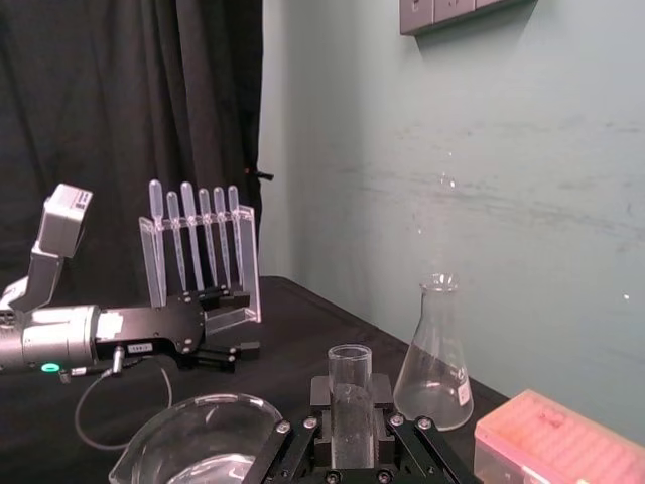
test tube position in the image ... (x=350, y=376)
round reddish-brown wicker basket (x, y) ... Not in this picture
